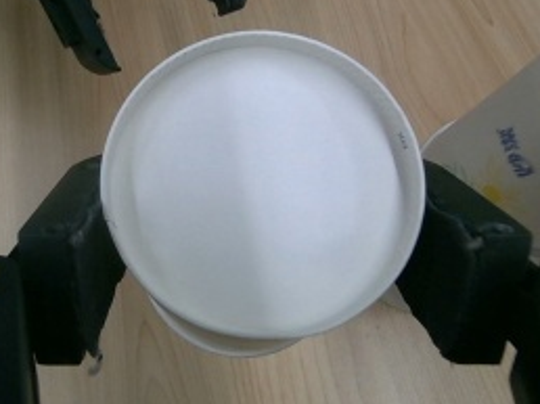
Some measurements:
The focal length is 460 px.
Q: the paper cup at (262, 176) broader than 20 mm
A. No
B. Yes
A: B
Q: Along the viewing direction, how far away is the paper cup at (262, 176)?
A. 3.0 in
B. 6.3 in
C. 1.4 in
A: A
